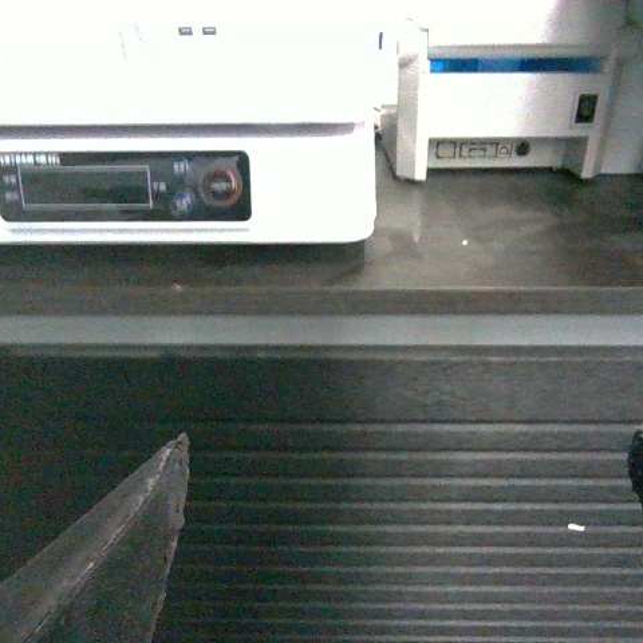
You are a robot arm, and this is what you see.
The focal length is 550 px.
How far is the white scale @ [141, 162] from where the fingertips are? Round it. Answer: 0.24 meters
